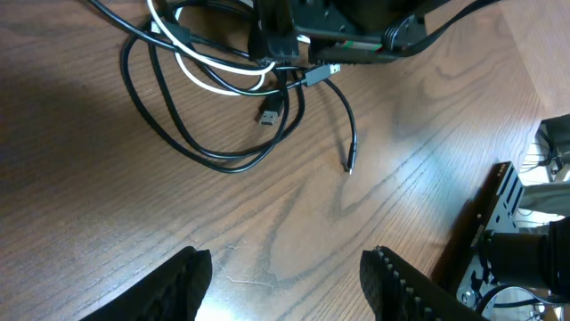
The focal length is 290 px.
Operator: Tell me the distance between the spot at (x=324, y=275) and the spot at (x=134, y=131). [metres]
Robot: 0.198 metres.
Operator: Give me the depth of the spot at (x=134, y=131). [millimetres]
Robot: 198 millimetres.
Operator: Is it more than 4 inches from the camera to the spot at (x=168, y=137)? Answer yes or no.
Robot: Yes.
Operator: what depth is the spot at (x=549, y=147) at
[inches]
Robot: 122.5 inches.
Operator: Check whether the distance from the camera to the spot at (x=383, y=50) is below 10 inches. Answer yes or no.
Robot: Yes.
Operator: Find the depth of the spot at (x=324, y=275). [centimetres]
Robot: 26.3 centimetres.
